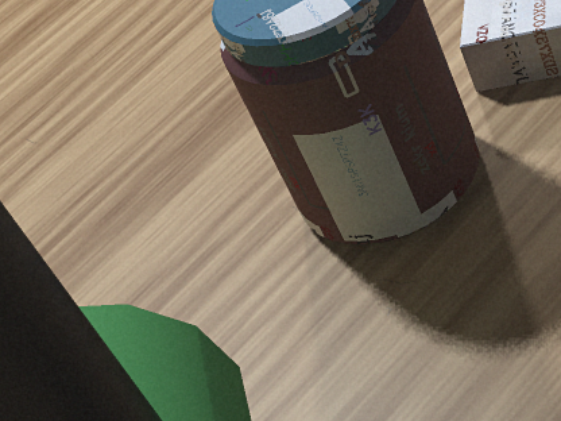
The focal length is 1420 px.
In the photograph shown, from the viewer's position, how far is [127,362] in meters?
0.418

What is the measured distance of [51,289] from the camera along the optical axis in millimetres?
355

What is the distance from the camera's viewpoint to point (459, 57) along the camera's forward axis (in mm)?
724

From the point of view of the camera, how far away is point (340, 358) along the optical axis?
1.987ft

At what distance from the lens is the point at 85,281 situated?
2.319ft

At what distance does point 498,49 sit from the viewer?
67.7cm

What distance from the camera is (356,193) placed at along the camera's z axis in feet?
2.032
